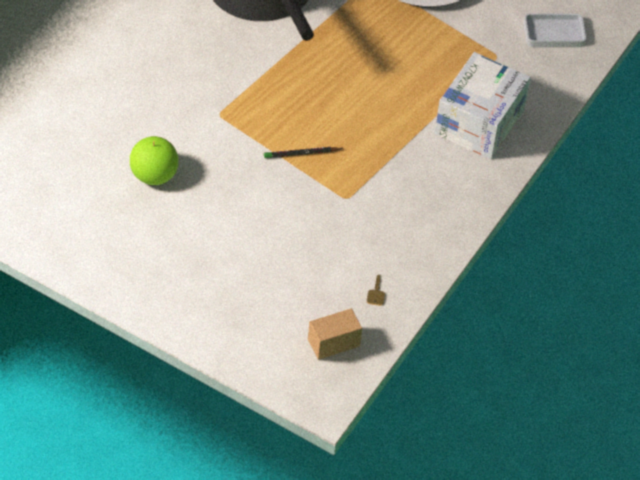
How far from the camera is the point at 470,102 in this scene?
3.58 metres

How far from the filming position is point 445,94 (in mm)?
3588

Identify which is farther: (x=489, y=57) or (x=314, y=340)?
(x=489, y=57)

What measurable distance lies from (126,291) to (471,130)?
64.8 cm

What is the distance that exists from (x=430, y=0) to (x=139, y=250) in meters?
0.75

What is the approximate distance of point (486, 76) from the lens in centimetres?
361.9

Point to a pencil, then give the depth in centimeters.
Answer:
(300,152), 359.4 centimeters

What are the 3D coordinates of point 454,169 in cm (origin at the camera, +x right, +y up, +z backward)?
(22.6, 11.9, -360.4)

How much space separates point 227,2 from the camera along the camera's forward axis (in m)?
3.77

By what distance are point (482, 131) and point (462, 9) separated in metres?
0.34

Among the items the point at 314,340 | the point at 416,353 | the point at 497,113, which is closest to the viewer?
the point at 314,340

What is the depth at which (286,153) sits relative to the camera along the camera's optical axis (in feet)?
11.78

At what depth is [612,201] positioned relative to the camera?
450.9cm

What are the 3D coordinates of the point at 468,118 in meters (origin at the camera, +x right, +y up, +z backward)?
(0.248, 0.203, -3.575)

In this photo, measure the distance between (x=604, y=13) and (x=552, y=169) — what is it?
0.75m

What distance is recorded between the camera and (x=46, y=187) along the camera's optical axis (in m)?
3.53

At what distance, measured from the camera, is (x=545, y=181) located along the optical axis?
14.869 ft

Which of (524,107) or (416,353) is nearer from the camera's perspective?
(524,107)
